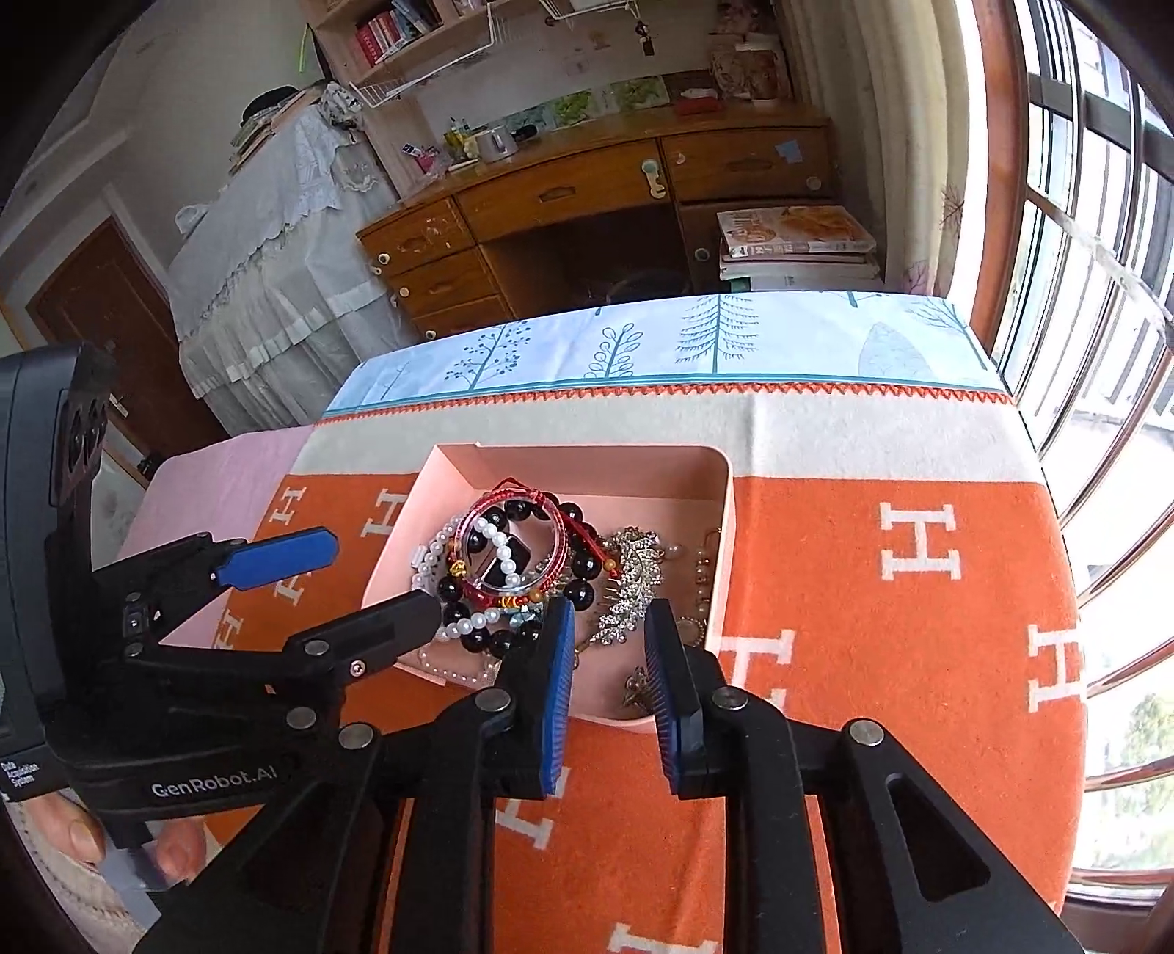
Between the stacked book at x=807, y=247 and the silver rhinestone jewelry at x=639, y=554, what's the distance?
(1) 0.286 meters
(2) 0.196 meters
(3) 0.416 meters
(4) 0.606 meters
4

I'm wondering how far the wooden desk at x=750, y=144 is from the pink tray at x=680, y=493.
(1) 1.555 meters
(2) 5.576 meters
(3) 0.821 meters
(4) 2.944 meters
3

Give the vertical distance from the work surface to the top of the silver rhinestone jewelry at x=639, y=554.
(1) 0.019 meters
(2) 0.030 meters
1

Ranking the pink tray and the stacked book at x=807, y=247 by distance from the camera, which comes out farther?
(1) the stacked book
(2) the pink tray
1

